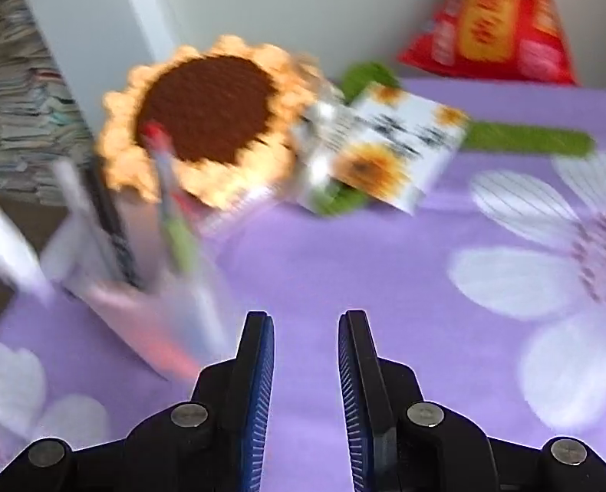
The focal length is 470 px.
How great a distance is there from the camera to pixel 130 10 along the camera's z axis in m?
0.61

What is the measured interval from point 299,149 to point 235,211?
0.07 m

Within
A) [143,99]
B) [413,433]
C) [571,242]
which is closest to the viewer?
[413,433]

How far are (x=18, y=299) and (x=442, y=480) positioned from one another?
0.40 meters

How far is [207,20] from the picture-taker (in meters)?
0.67

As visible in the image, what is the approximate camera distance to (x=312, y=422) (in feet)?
0.83

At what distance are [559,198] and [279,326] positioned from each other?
0.721 feet

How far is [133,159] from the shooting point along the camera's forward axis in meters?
0.36

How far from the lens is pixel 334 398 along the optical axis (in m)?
0.26

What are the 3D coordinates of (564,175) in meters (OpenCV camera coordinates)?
(0.202, -0.051, 0.324)

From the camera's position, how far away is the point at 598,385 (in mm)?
224

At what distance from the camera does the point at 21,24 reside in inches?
30.80

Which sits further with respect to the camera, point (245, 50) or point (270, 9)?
point (270, 9)

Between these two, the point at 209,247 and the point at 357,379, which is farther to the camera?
the point at 209,247

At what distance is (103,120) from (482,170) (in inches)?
28.76

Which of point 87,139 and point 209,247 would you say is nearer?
point 209,247

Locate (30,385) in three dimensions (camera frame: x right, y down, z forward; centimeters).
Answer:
(-20.0, 10.7, 29.8)

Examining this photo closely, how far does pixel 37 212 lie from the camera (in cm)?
129.2

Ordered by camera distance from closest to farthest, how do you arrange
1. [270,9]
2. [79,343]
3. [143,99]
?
[79,343] → [143,99] → [270,9]

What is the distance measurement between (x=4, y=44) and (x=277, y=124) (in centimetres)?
88.8

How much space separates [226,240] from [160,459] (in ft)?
0.95

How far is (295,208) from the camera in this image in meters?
0.36

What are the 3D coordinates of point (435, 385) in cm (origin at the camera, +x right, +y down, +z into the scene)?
(7.4, 7.9, 25.1)
